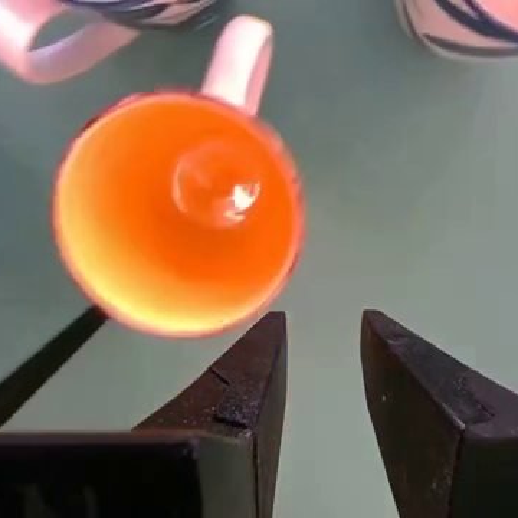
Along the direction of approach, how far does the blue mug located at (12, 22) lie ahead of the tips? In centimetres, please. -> around 7 cm
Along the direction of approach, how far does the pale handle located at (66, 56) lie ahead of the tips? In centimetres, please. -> around 9 cm
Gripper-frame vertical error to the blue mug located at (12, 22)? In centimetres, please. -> up by 7 cm
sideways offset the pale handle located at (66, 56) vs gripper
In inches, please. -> left by 4 in
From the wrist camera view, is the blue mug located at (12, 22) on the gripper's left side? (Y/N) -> Y
